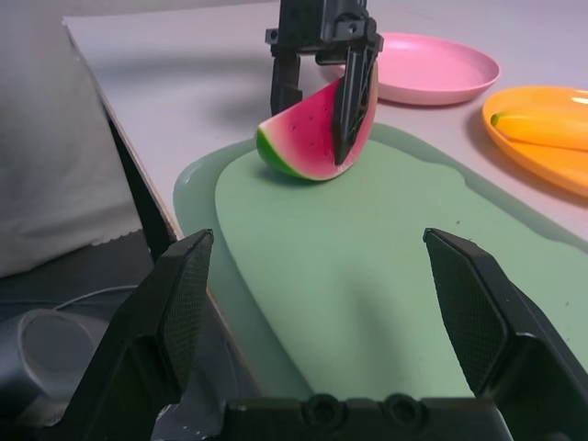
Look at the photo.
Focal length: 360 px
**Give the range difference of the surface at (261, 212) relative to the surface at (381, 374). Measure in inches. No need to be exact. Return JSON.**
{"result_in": 3}

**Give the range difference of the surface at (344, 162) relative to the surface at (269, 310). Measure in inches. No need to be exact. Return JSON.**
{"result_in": 3}

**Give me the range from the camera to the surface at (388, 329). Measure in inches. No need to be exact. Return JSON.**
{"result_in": 7}

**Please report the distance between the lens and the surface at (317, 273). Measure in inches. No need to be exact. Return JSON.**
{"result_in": 8}

